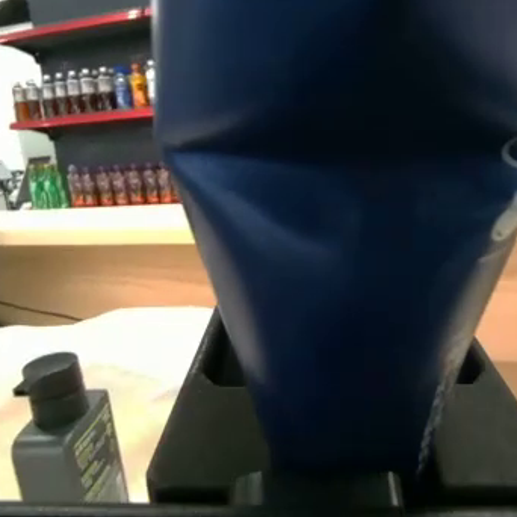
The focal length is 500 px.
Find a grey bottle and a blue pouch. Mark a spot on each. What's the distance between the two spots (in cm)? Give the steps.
Grey bottle: pixel (68, 446), depth ≈ 27.1 cm
Blue pouch: pixel (368, 212), depth ≈ 4.7 cm
Offset across the image ≈ 16.9 cm
Depth offset = 27.1 - 4.7 = 22.4 cm
Distance = sqrt(offset across the image^2 + depth offset^2) = sqrt(16.9^2 + 22.4^2) = 28.1 cm
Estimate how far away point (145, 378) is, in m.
0.376
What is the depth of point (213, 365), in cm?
8.8
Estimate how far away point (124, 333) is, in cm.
36.1
